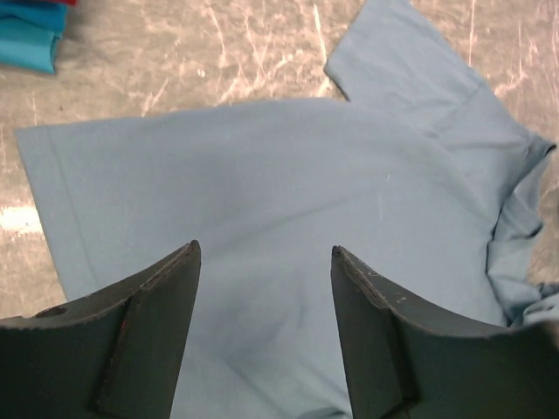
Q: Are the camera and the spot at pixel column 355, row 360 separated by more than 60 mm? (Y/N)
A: Y
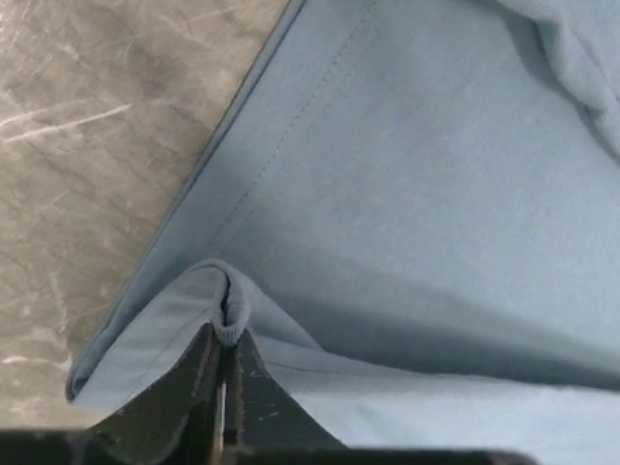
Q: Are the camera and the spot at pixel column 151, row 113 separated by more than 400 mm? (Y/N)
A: N
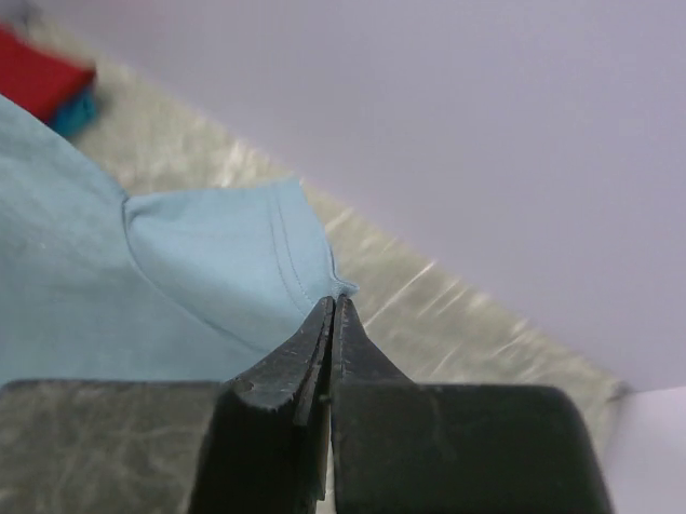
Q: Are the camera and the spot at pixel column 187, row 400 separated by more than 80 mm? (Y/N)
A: N
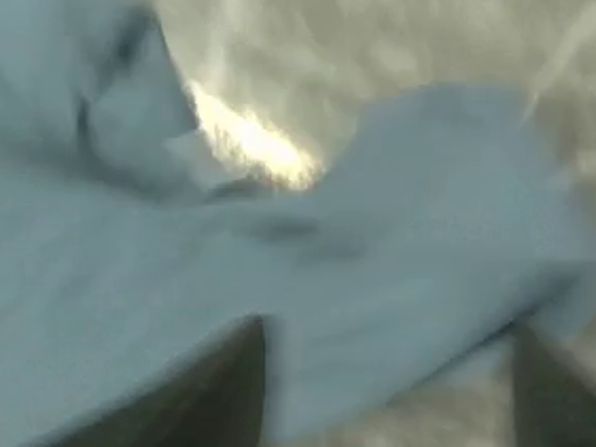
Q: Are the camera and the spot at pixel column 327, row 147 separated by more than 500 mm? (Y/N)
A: N
